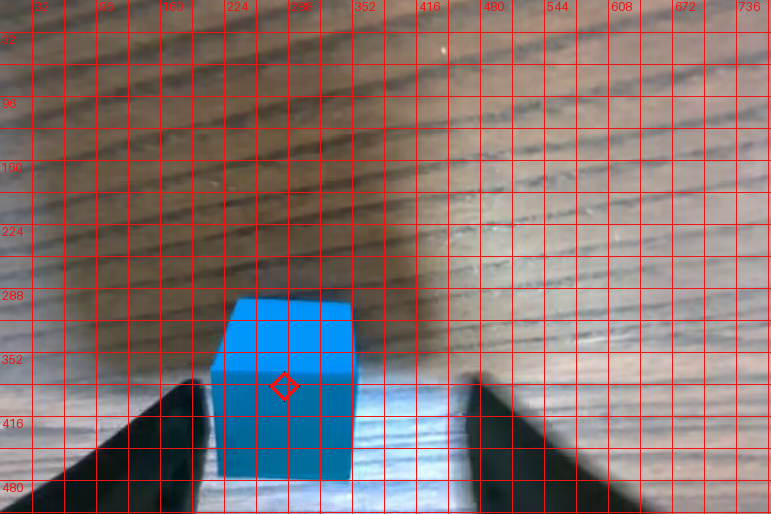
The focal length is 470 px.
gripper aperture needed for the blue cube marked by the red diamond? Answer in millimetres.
26
